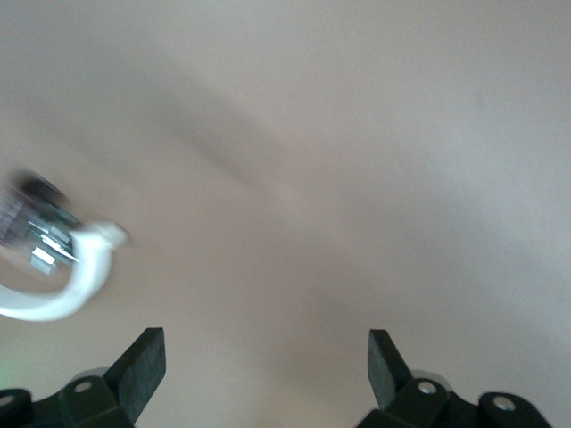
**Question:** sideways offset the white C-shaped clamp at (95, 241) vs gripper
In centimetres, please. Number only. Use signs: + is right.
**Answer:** -15

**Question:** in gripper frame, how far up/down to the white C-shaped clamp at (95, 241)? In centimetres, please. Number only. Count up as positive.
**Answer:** 3

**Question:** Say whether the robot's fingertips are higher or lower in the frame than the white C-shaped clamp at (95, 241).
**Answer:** lower

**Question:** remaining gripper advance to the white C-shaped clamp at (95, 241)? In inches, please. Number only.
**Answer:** 5

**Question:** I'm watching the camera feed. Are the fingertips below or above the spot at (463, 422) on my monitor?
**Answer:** above

